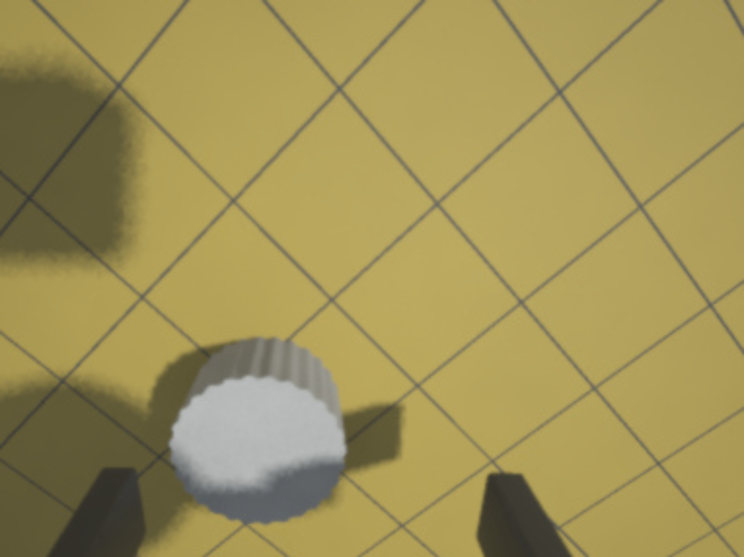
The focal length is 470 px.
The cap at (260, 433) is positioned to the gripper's left.
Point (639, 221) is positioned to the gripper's right.
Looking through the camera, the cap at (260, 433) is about 5 inches away.
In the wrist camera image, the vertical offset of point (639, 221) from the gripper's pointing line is 2 inches up.
